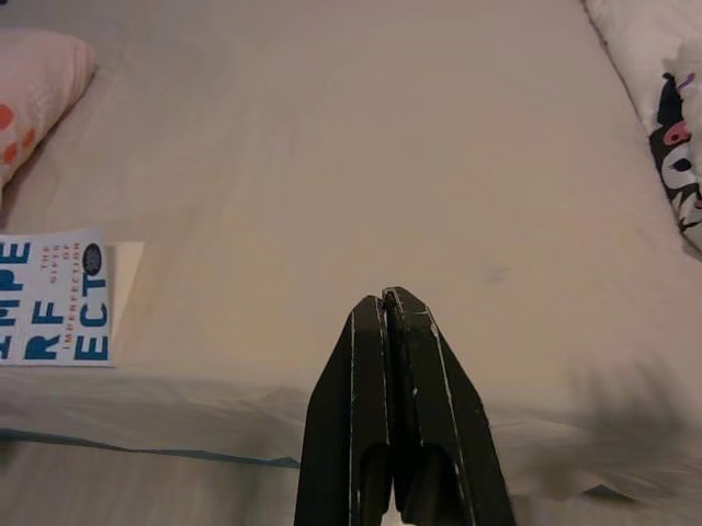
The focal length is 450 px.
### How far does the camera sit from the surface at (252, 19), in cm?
81.3 centimeters.

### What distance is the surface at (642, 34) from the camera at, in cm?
68.8 centimeters.

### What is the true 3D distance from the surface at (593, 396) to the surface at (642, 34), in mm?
My estimate is 588 millimeters.

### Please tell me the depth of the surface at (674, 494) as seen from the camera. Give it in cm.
That's 51.4 centimeters.

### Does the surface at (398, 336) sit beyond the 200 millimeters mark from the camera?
nope

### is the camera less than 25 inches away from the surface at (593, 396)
yep

